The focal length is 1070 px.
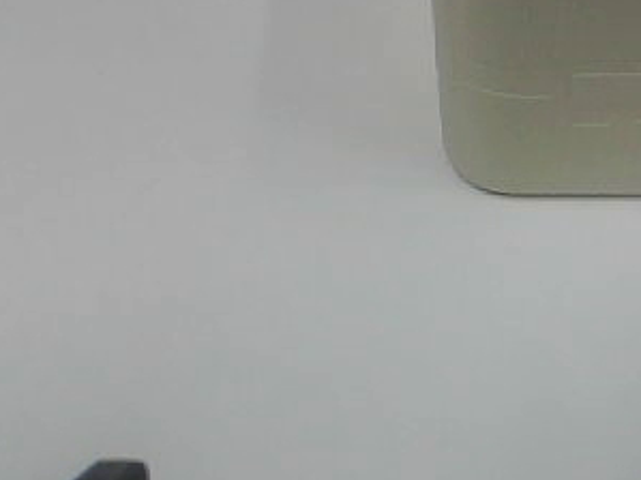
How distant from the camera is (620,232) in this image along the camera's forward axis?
410 millimetres

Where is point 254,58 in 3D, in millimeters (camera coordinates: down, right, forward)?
(-80, -29, 478)

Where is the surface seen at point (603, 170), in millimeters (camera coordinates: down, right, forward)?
(-27, 109, 407)

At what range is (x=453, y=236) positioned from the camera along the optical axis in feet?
1.347

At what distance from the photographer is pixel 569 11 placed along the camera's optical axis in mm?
346

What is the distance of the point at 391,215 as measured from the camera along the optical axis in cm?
41.8

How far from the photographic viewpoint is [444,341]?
381 mm

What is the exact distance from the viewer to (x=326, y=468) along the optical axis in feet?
1.156

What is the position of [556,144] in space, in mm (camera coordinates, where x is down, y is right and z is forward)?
(-36, 88, 396)

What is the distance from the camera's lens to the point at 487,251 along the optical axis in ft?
1.329

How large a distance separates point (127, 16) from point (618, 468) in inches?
11.75

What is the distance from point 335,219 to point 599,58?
11.9 cm

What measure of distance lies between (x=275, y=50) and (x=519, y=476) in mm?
228

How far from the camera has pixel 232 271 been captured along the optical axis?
1.325 ft

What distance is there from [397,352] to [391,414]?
25mm

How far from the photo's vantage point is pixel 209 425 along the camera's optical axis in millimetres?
364

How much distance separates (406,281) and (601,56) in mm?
107

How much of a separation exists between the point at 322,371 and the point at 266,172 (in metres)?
0.097
